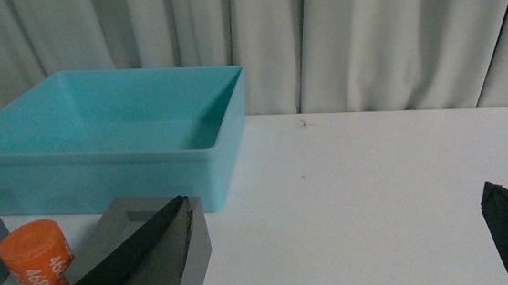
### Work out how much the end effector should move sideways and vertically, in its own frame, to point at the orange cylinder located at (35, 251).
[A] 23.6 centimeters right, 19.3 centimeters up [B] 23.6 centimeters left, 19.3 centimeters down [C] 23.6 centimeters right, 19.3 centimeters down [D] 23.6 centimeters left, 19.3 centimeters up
[B] 23.6 centimeters left, 19.3 centimeters down

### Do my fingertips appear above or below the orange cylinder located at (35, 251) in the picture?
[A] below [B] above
[B] above

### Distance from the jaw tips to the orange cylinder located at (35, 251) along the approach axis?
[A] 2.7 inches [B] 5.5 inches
[B] 5.5 inches

